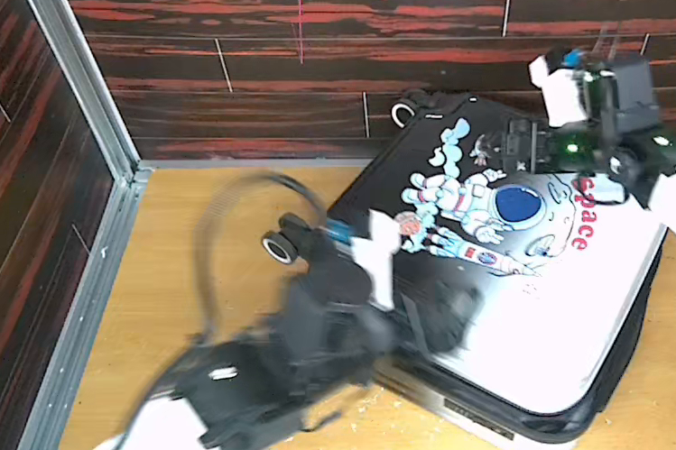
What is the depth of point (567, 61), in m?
0.763
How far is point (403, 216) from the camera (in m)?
0.861
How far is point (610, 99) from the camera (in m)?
0.673
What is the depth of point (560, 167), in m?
0.778
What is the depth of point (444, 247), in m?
0.825
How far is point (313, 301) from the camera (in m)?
0.478
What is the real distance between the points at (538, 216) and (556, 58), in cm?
20.3
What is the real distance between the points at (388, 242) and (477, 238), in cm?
23.3
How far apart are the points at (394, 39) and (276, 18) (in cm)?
18.4
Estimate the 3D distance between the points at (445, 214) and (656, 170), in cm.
31.5
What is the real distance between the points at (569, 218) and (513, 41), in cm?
31.9
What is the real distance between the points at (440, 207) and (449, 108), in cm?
19.8
